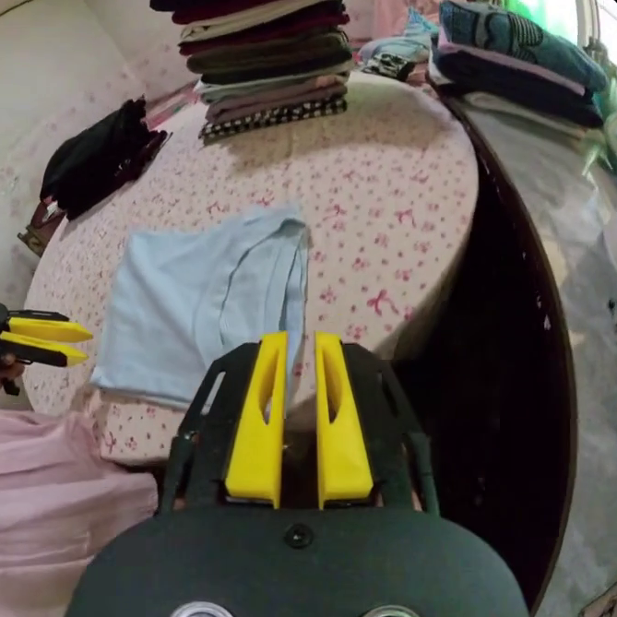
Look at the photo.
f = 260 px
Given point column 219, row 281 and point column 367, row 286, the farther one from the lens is point column 219, row 281.
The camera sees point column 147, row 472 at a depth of 9.4 inches.
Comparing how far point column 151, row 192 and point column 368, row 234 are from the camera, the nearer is point column 368, row 234.
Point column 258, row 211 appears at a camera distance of 14.5 inches.
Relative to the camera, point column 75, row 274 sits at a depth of 18.1 inches.
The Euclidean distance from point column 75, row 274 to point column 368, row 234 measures 25.3 inches.
